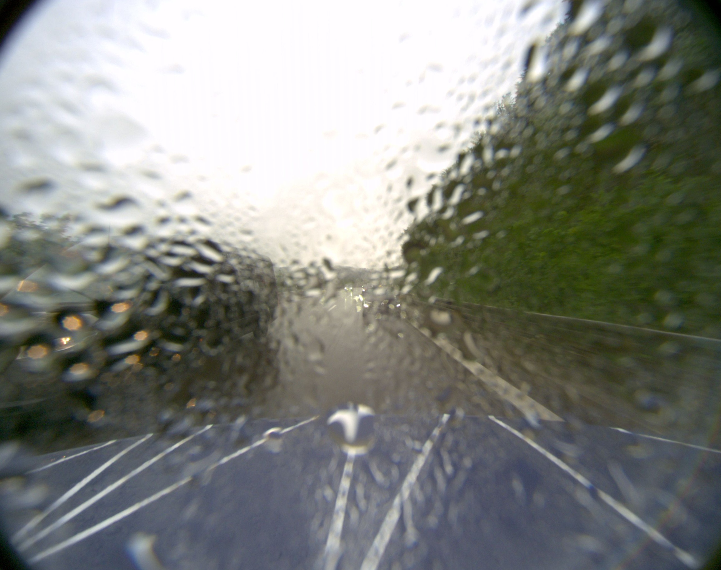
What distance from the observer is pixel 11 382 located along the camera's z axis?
245 centimetres

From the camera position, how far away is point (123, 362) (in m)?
3.15

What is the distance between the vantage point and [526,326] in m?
5.05

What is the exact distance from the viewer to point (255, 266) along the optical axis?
7447 mm

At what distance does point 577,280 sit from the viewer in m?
7.01

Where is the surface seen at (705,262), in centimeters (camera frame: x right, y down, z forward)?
(566, -43, 418)

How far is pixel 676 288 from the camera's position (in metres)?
4.41

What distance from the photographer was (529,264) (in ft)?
27.0

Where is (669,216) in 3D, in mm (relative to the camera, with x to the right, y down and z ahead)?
(5557, -1283, 4574)

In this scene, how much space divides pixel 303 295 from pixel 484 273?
924 inches

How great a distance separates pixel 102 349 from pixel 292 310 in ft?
45.9

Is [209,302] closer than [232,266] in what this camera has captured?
Yes

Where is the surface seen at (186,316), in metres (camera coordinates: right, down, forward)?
(-3.03, 0.48, 4.37)

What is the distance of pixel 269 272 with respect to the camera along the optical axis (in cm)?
846

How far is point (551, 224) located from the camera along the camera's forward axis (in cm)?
1010

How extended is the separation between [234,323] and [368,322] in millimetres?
5691

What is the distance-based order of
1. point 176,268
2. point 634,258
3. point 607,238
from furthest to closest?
1. point 607,238
2. point 634,258
3. point 176,268

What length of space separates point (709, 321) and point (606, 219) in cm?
356

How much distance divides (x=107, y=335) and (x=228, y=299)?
2.60 meters

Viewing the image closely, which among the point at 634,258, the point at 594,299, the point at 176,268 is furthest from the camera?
the point at 594,299

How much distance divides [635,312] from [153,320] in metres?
7.90

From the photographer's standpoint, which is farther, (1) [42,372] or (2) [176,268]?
(2) [176,268]

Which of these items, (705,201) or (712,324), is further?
(705,201)
